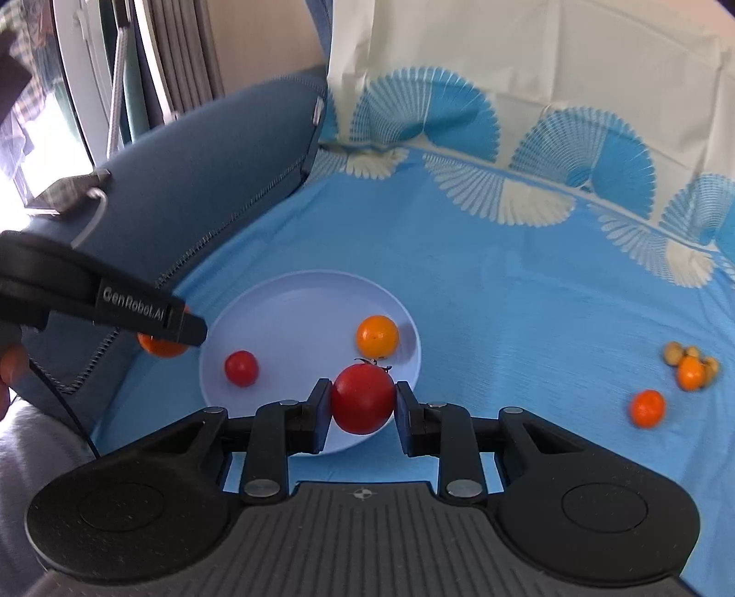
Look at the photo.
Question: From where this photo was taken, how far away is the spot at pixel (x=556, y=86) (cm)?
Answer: around 38.9 cm

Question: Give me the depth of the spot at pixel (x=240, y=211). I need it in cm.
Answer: around 43.7 cm

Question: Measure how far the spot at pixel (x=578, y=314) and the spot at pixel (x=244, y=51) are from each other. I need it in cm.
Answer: around 99.9 cm

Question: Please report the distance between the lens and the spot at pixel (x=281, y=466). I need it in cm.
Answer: around 6.5 cm

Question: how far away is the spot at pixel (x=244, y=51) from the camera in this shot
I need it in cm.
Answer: around 71.4 cm

